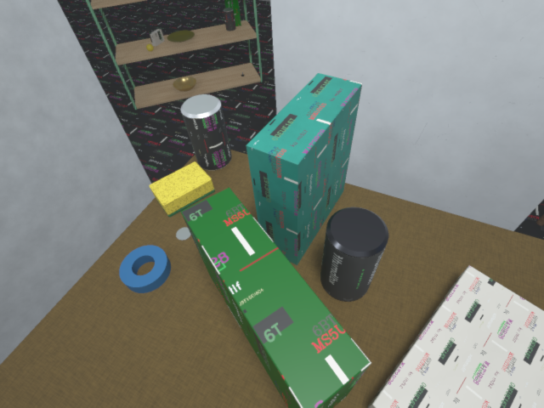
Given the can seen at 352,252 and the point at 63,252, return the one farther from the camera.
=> the point at 63,252
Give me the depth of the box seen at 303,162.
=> 30.9 centimeters
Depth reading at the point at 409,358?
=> 32.9 centimeters
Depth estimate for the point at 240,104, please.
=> 209.1 centimeters
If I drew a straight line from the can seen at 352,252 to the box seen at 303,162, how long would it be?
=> 10.4 centimeters
